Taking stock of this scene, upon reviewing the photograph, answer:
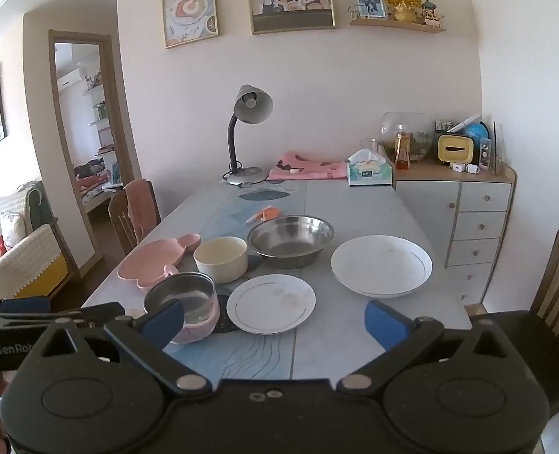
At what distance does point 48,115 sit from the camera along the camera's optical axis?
156.4 cm

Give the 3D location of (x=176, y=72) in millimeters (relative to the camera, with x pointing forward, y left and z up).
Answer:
(1210, 520, 797)

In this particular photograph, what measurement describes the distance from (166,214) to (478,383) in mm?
1710

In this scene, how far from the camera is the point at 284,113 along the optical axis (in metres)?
1.270

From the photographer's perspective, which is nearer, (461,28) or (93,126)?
(461,28)

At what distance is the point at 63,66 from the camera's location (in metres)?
2.401

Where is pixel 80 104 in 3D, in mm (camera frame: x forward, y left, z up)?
(2802, 2666, 1678)

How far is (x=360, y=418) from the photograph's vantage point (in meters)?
0.044

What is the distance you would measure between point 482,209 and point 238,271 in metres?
1.081

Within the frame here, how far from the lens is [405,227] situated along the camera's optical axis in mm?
710

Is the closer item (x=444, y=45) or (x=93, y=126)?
(x=444, y=45)

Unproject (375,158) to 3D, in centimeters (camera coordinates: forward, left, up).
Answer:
(99.3, -36.2, 25.9)

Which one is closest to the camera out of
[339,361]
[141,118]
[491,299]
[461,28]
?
[339,361]

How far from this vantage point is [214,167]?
143.1 cm

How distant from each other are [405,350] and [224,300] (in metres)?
0.492

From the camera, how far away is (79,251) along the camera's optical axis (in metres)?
1.983

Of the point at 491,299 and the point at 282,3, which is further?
the point at 491,299

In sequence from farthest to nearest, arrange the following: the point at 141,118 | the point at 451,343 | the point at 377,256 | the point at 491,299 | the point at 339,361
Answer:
the point at 141,118 → the point at 491,299 → the point at 377,256 → the point at 339,361 → the point at 451,343

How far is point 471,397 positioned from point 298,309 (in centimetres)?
45.2

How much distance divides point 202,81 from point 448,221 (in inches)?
51.97

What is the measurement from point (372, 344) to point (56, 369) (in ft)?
1.394

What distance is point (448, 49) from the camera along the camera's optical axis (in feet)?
3.254

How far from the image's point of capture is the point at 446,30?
0.944m
